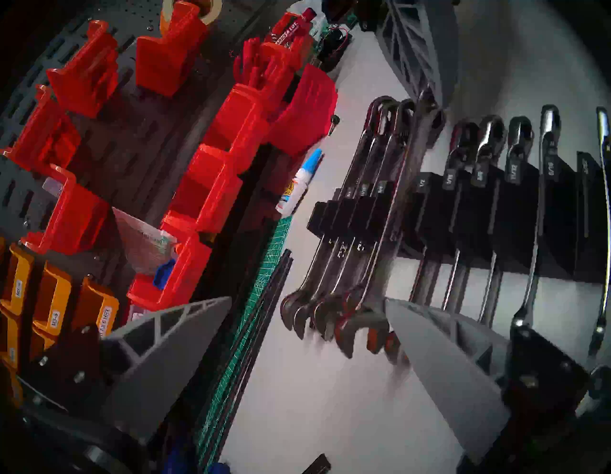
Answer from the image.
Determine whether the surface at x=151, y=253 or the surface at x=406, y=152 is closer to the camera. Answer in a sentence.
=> The nearer one is the surface at x=406, y=152.
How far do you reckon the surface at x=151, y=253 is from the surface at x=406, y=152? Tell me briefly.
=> Somewhere around 356 millimetres.
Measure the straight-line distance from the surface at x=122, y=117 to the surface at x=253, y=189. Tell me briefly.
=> Roughly 309 millimetres in a straight line.
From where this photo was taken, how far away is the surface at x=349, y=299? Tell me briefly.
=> Close to 153 millimetres.
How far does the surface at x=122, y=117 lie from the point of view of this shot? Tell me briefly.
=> About 367 millimetres.
